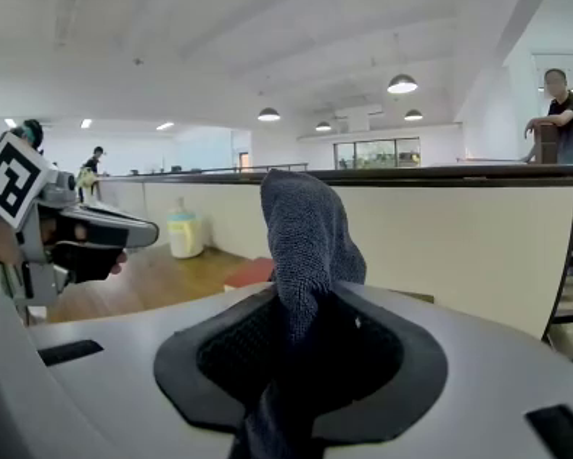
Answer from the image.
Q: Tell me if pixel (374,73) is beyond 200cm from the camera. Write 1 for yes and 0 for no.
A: 1
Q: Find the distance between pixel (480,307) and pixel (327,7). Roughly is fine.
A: About 400cm.
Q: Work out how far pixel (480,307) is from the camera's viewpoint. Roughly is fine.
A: About 39cm.
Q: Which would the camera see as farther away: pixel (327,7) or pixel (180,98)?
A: Pixel (180,98).
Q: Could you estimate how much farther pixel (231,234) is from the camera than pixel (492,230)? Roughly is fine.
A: About 46cm.
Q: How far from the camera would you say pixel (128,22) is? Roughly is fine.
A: About 225cm.
